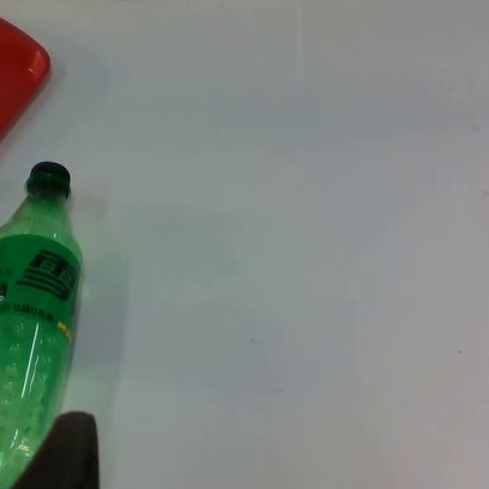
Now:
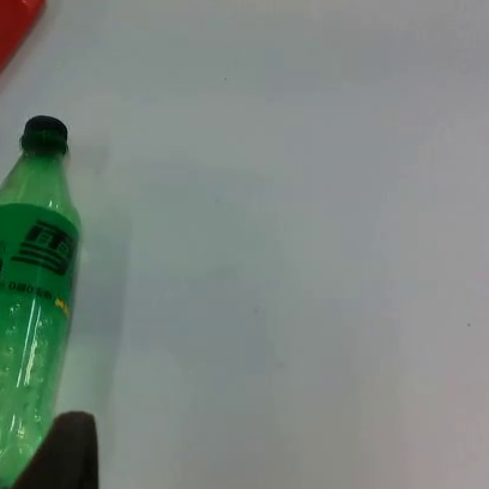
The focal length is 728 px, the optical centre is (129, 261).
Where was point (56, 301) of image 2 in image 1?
[59, 323]
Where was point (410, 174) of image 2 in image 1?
[395, 214]
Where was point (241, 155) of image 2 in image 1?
[234, 199]
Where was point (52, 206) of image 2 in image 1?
[55, 238]
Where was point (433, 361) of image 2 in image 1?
[426, 383]
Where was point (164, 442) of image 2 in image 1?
[165, 462]
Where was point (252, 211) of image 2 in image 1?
[246, 249]
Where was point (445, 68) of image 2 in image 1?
[423, 123]
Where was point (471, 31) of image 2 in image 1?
[446, 91]
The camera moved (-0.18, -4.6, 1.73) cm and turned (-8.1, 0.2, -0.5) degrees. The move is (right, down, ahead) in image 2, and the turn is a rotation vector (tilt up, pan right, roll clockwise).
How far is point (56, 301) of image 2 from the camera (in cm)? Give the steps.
Match in image 1: (59, 323)
Lens distortion: small
Without the rotation = (59, 323) rotated by (8.1, -0.2, 0.5) degrees = (56, 219)
Parallax in y = 219 - 301 = -82 px
Pixels from centre = 219 - 261 = -42 px
Depth = (focal length * move down - pixels from centre * move ahead) / parallax = (728 * (-4.6) - (-42) * 1.73) / (-82) = (-3348.8 - (-72.66)) / (-82) = -3276.14 / (-82) = 40.0 cm
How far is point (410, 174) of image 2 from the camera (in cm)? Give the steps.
Match in image 1: (395, 214)
Lens distortion: small
Without the rotation = (395, 214) rotated by (8.1, -0.2, 0.5) degrees = (398, 112)
Parallax in y = 112 - 174 = -62 px
Pixels from centre = 112 - 261 = -149 px
Depth = (focal length * move down - pixels from centre * move ahead) / parallax = (728 * (-4.6) - (-149) * 1.73) / (-62) = (-3348.8 - (-257.77)) / (-62) = -3091.03 / (-62) = 49.9 cm
